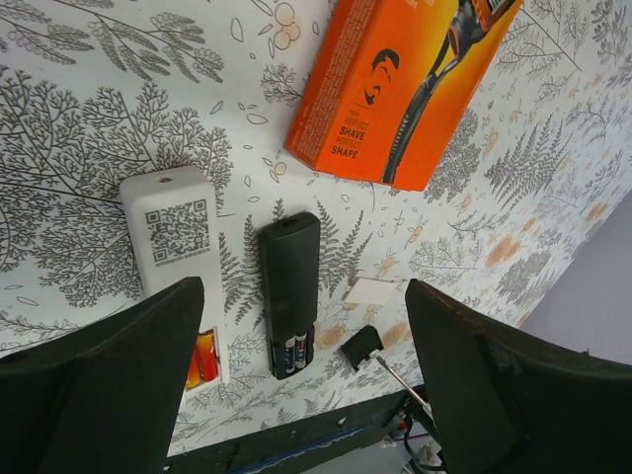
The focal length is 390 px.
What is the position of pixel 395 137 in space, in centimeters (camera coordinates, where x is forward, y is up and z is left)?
(21.0, 5.6, -4.7)

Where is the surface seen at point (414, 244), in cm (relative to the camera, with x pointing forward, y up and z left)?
(33.3, -0.3, -9.1)

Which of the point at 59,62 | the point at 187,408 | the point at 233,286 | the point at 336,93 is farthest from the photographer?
the point at 187,408

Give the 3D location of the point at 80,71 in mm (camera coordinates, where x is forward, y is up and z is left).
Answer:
(131, 58, 78)

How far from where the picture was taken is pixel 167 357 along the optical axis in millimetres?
112

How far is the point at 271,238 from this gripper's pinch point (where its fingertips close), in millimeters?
69

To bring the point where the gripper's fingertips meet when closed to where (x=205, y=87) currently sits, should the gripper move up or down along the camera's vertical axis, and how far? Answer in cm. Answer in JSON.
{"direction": "up", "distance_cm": 8.1}

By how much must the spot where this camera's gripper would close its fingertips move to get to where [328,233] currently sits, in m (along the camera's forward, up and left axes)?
(0.108, 0.023, -0.015)

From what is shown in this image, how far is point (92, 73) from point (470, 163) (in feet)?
0.897

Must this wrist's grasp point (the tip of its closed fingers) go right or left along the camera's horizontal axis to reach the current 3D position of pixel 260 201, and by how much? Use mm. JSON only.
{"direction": "left", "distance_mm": 25}

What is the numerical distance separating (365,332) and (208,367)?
176mm

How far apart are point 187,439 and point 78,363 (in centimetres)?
26.7

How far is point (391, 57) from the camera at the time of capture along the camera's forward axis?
17.5 centimetres

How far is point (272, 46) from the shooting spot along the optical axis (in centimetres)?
16.5

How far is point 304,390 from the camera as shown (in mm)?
367

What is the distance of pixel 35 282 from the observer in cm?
16.3

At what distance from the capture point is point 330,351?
352 millimetres

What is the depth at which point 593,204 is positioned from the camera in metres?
0.596

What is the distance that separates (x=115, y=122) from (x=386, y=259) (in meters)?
0.229

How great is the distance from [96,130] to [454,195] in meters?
0.272

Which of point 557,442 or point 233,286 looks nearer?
point 557,442

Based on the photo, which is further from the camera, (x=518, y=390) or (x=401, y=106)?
(x=401, y=106)

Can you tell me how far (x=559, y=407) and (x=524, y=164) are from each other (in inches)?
14.59

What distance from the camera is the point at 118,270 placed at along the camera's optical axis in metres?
0.182

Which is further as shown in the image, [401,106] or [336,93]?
[401,106]

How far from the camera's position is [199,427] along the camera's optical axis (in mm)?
298

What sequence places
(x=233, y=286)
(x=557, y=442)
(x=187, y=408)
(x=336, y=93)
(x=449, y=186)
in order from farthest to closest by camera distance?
(x=449, y=186) > (x=187, y=408) > (x=233, y=286) > (x=336, y=93) > (x=557, y=442)
